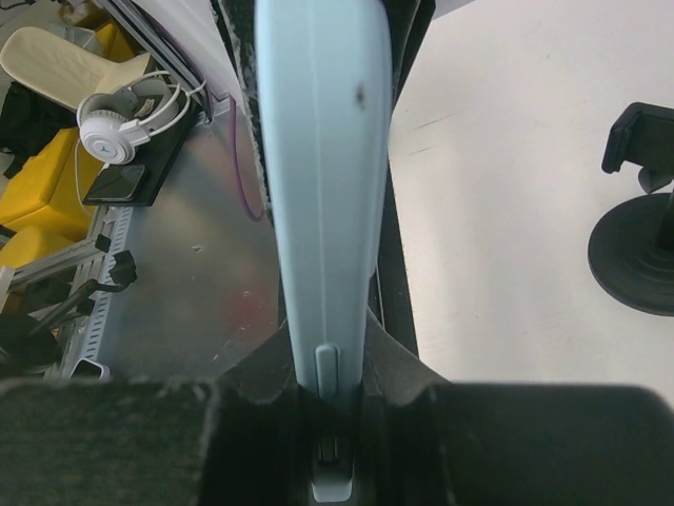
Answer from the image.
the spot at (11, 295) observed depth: 33.1 in
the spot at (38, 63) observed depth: 81.1 in
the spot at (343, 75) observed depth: 1.8 in
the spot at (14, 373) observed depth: 24.4 in
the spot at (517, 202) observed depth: 17.2 in
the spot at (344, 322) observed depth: 2.6 in
